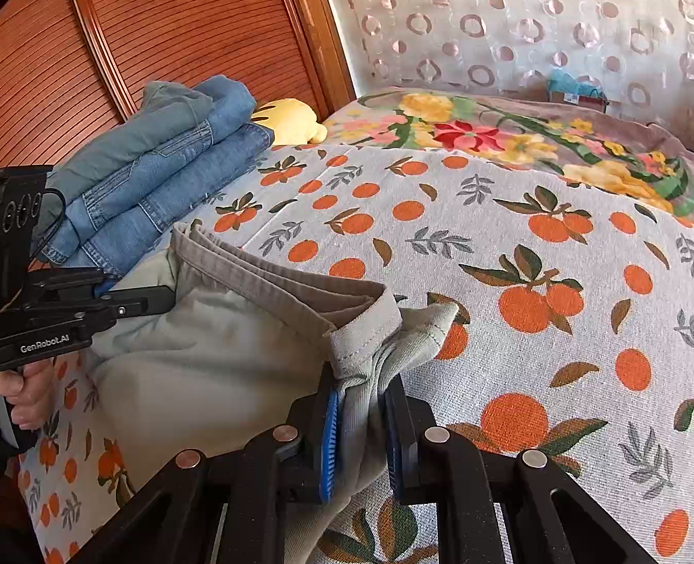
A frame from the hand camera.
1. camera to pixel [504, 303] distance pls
Looks like 0.13 meters.
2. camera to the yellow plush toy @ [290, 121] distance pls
Looks like 0.78 meters.
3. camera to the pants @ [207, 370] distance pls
Looks like 0.14 meters.
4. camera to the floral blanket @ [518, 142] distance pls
Looks like 0.71 meters.
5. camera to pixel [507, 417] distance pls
Looks like 0.10 meters.
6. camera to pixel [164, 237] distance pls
Looks like 0.27 meters.
